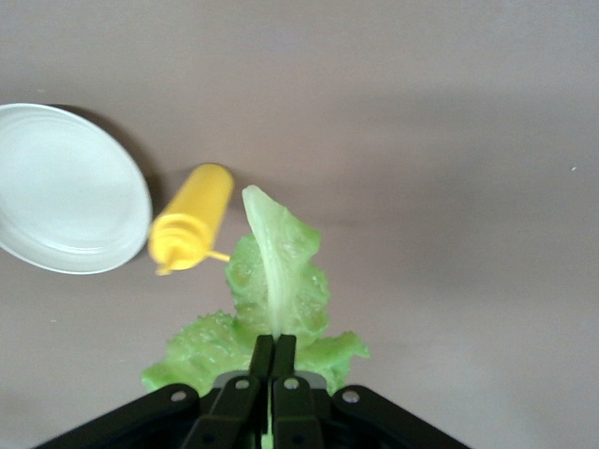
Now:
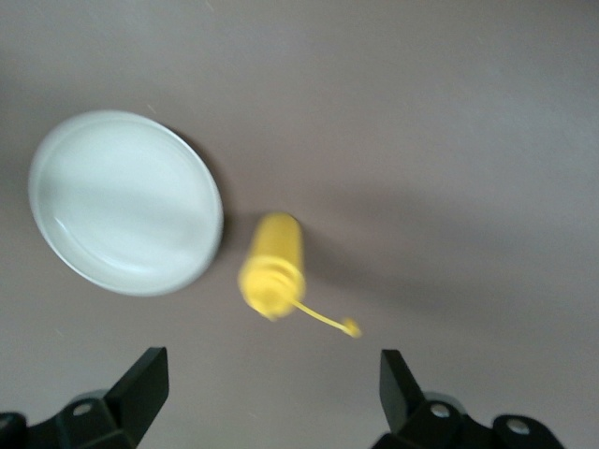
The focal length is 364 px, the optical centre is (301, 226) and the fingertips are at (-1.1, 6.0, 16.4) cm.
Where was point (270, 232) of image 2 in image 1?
[188, 187]
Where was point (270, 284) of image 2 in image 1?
[173, 241]
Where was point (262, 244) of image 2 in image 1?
[176, 201]
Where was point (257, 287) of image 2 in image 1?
[162, 247]
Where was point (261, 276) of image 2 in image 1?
[164, 235]
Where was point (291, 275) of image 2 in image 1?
[194, 227]
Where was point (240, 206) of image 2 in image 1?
[165, 166]
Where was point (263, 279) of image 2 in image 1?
[166, 237]
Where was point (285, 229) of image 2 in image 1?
[205, 180]
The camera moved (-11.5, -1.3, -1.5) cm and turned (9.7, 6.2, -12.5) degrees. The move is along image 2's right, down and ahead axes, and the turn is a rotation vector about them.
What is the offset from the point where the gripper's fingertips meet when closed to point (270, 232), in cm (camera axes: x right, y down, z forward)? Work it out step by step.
Match in image 1: (188, 187)
Lens distortion: small
Corrected for the turn = (188, 187) rotated by (-9.7, -6.2, 12.5) degrees = (150, 219)
Shift in x = 150 − 270 = -120 px
Pixels from centre = 150 − 301 = -151 px
Depth = (focal length × move right − pixels from centre × move ahead) / shift = (364 × (-11.5) − (-151) × (-1.5)) / (-120) = (-4186 − 226.5) / (-120) = -4412.5 / (-120) = 36.8 cm
Right of the camera = (x − centre x) × depth / focal length = (270 − 301) × 36.8 / 364 = -3.1 cm
Down from the camera = (y − centre y) × depth / focal length = (232 − 226) × 36.8 / 364 = 0.6 cm
Offset = (right, down, depth) − fingertips = (-3.1, 0.6, 36.8) − (-1.1, 6.0, 16.4) = (-2.0, -5.4, 20.4) cm
Between the fingers? no
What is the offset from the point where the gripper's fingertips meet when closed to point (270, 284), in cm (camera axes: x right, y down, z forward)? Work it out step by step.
Match in image 1: (173, 241)
Lens distortion: small
Corrected for the turn = (173, 241) rotated by (-9.7, -6.2, 12.5) degrees = (117, 271)
Shift in x = 117 − 270 = -153 px
Pixels from centre = 117 − 301 = -184 px
Depth = (focal length × move right − pixels from centre × move ahead) / shift = (364 × (-11.5) − (-184) × (-1.5)) / (-153) = (-4186 − 276) / (-153) = -4462 / (-153) = 29.2 cm
Right of the camera = (x − centre x) × depth / focal length = (270 − 301) × 29.2 / 364 = -2.5 cm
Down from the camera = (y − centre y) × depth / focal length = (284 − 226) × 29.2 / 364 = 4.7 cm
Offset = (right, down, depth) − fingertips = (-2.5, 4.7, 29.2) − (-1.1, 6.0, 16.4) = (-1.4, -1.3, 12.8) cm
Between the fingers? no
